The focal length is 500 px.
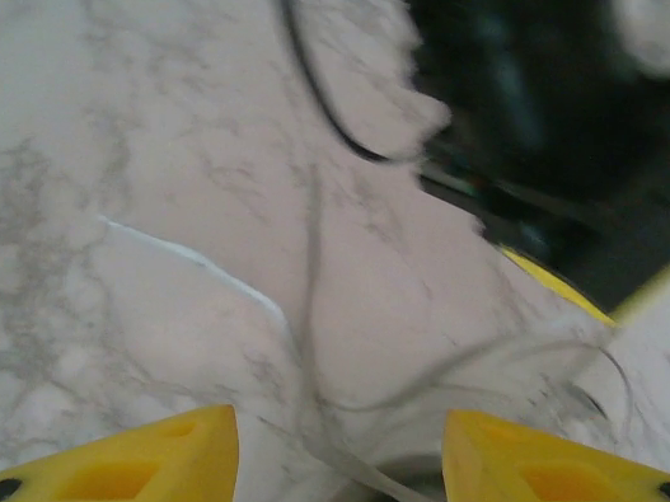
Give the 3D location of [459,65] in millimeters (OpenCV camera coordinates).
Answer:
(34, -51, 136)

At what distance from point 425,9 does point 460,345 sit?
0.264 m

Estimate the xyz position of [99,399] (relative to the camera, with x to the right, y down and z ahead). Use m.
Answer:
(-0.116, 0.073, 0.248)

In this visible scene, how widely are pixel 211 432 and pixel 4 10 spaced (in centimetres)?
44.1

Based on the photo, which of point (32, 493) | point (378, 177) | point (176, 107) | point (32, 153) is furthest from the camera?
point (378, 177)

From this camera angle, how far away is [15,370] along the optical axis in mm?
242

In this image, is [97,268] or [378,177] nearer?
[97,268]

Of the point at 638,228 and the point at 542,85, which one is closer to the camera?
the point at 542,85

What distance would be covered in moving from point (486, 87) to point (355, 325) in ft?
0.706

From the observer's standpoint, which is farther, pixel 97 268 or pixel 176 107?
pixel 176 107

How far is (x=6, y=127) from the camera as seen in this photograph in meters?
0.321

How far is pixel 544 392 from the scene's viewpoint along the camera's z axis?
26.5 centimetres

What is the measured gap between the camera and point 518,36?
0.418 feet

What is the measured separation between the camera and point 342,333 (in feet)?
1.055

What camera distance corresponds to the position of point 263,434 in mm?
267

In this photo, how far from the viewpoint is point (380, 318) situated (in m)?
0.340

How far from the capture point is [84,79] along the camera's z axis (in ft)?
1.216

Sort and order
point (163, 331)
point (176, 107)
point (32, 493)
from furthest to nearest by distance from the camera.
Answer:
point (176, 107)
point (163, 331)
point (32, 493)

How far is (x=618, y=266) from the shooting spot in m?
0.164

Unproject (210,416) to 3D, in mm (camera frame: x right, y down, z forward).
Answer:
(-21, 28, 86)

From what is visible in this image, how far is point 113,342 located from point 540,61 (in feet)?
0.790

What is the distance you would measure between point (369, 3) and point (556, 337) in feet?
1.521

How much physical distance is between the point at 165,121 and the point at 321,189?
12.8cm
